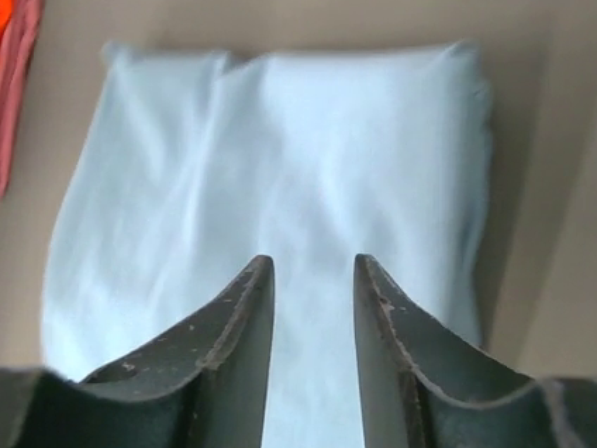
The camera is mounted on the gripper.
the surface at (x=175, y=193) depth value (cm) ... 31.3
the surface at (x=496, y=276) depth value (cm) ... 22.6
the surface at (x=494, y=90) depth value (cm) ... 22.5
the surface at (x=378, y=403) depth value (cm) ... 9.4
